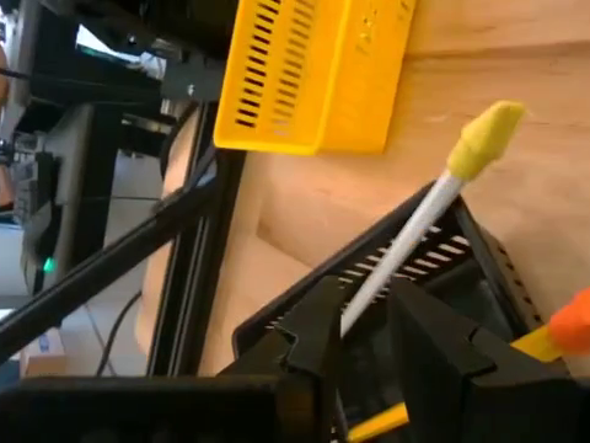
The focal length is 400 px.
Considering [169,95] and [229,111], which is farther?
[169,95]

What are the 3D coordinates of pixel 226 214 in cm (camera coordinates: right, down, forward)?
(-5.9, -0.6, 35.9)

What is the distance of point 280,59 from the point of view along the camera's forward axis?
278 mm

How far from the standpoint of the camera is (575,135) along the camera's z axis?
0.147 metres

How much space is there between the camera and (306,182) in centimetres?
28.0

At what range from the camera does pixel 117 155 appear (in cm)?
69.5

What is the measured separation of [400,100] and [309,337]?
7.22 inches

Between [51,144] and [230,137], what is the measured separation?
64.7 centimetres

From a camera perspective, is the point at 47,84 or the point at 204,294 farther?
the point at 47,84

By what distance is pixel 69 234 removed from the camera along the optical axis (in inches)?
25.47

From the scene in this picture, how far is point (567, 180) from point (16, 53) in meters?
0.748

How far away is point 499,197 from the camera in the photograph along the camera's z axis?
0.168 meters

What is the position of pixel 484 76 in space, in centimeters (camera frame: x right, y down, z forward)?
(8.9, -6.8, 18.0)

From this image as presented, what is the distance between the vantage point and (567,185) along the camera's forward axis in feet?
0.483

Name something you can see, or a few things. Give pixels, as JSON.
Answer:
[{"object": "white pencil", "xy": [402, 243]}]

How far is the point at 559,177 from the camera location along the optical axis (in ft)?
0.491

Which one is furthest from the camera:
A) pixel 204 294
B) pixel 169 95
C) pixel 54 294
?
pixel 169 95

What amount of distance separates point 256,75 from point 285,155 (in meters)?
0.061
